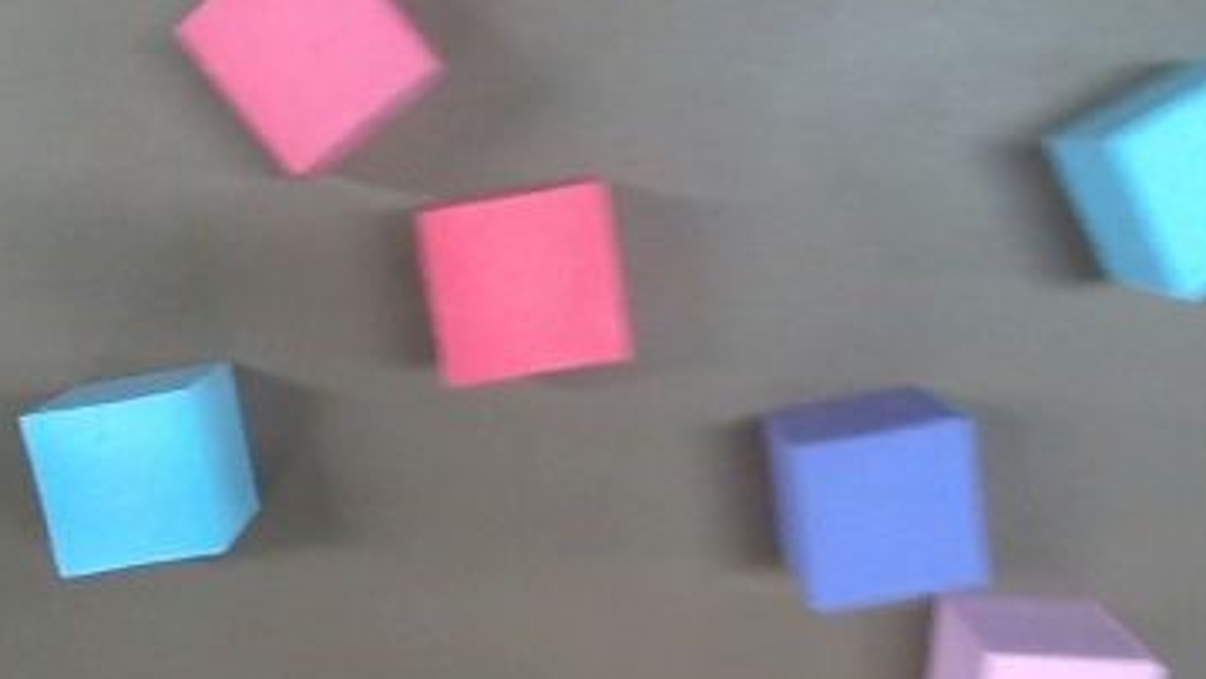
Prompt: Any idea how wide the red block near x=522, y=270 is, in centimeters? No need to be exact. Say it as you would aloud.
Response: Six centimetres.

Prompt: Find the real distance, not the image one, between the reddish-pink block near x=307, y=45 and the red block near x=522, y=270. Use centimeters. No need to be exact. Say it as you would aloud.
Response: Ten centimetres.

